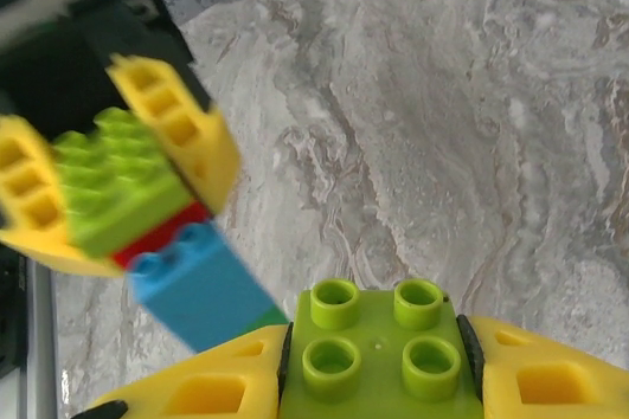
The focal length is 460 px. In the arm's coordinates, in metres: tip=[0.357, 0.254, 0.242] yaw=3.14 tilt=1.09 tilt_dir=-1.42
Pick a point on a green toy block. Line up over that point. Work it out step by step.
Green toy block: pixel (378, 378)
Where the gripper would land: (376, 347)
Gap right in the image ≈ 0.005 m
Gap up in the image ≈ -0.010 m
Image right, in the arm's axes = (cos(yaw), sin(yaw)) = (cos(3.14), sin(3.14)) = (-1.000, 0.002)
Image up, in the arm's axes = (-sin(yaw), cos(yaw)) = (-0.002, -1.000)
Move = gap right · image right + gap up · image up = 0.005 · (-1.000, 0.002) + (-0.010) · (-0.002, -1.000) = (-0.005, 0.010) m
Target = tip + move = (0.357, 0.254) + (-0.005, 0.010) = (0.352, 0.264) m
Length of the move = √((-0.005)² + 0.010²) = 0.011 m
Lined up before moving (within 0.02 m)? 0.011 < 0.02, so yes
